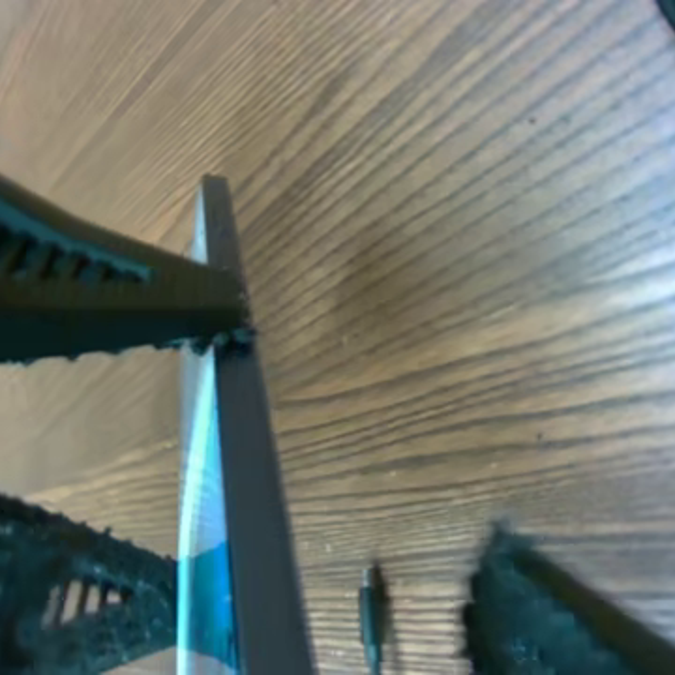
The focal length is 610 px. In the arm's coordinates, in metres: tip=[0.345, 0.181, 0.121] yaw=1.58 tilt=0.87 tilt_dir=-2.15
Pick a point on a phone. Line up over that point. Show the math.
Phone: pixel (233, 490)
Where the gripper would land: (569, 451)
Offset right in the image ≈ 0.009 m, ignoring height (the point only appears left of the landing spot because of the viewpoint)
Offset up in the image ≈ 0.015 m, ignoring height (the point only appears below the landing spot because of the viewpoint)
Image right, in the arm's axes = (cos(yaw), sin(yaw)) = (cos(1.58), sin(1.58)) = (-0.009, 1.000)
Image up, in the arm's axes = (-sin(yaw), cos(yaw)) = (-1.000, -0.009)
Move = offset right · image right + offset up · image up = 0.009 · (-0.009, 1.000) + 0.015 · (-1.000, -0.009) = (-0.015, 0.009) m
New position = tip + move = (0.345, 0.181) + (-0.015, 0.009) = (0.330, 0.190) m
Distance to move = √((-0.015)² + 0.009²) = 0.017 m
Lined up before moving (within 0.02 m)? 0.017 < 0.02, so yes
